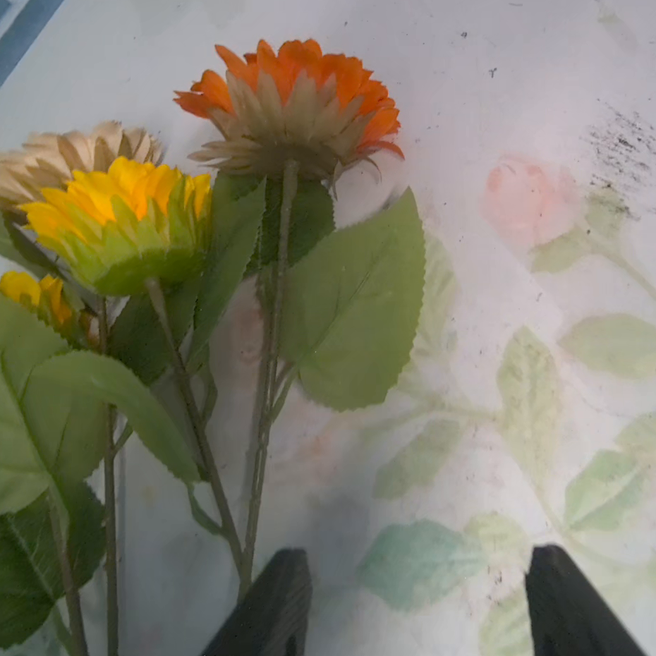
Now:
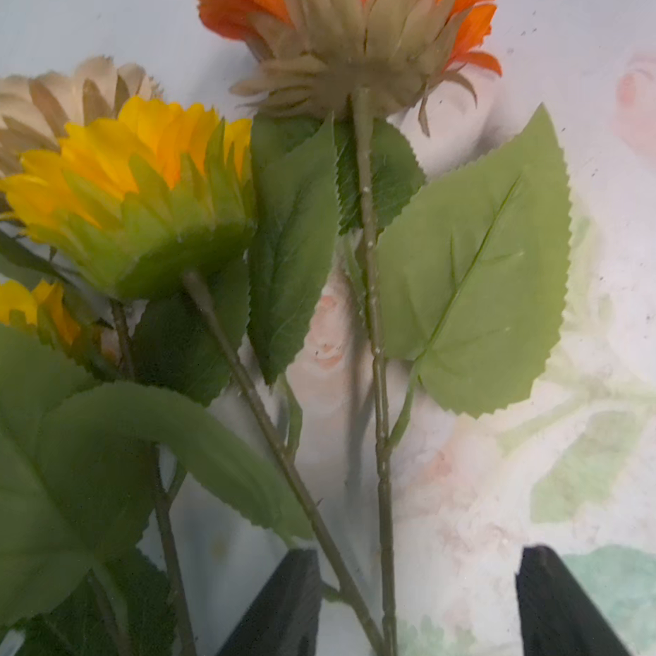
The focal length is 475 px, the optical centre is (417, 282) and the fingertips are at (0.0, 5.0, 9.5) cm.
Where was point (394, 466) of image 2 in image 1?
[277, 442]
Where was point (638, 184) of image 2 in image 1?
[491, 251]
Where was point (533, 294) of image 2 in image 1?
[394, 324]
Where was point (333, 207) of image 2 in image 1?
[254, 244]
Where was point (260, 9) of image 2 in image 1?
[215, 104]
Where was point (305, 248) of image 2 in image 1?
[227, 271]
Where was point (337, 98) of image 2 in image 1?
[274, 166]
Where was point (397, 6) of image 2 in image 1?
[308, 111]
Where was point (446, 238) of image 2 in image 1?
[337, 276]
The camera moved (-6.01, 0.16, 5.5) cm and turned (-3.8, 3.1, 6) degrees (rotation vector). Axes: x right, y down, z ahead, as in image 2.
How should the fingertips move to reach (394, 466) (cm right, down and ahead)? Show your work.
In image 1: (277, 442)
Lens distortion: small
Without the rotation = (277, 442) rotated by (3.8, -3.1, -6) degrees = (268, 425)
Shift in x = 268 - 394 = -126 px
Pixels from centre = 268 - 417 = -149 px
Depth = (focal length · move right - pixels from centre · move ahead) / shift = (475 · (-6.01) - (-149) · 5.5) / (-126) = (-2854.75 - (-819.5)) / (-126) = -2035.25 / (-126) = 16.2 cm
Right of the camera ≈ -0.8 cm
Down from the camera ≈ 5.8 cm
From the fingertips = (right, down, depth) - fingertips = (-0.8, 5.8, 16.2) - (0.0, 5.0, 9.5) = (-0.8, 0.8, 6.7) cm
Would closing now pinch that exact spot? no
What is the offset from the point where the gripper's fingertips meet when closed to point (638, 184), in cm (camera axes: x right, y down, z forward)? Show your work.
In image 1: (491, 251)
Lens distortion: small
Without the rotation = (491, 251) rotated by (3.8, -3.1, -6) degrees = (460, 213)
Shift in x = 460 - 638 = -178 px
Pixels from centre = 460 - 417 = 43 px
Depth = (focal length · move right - pixels from centre · move ahead) / shift = (475 · (-6.01) - 43 · 5.5) / (-178) = (-2854.75 - 236.5) / (-178) = -3091.25 / (-178) = 17.4 cm
Right of the camera ≈ 8.1 cm
Down from the camera ≈ -3.4 cm
From the fingertips = (right, down, depth) - fingertips = (8.1, -3.4, 17.4) - (0.0, 5.0, 9.5) = (8.1, -8.4, 7.9) cm
Would closing now pinch that exact spot? no
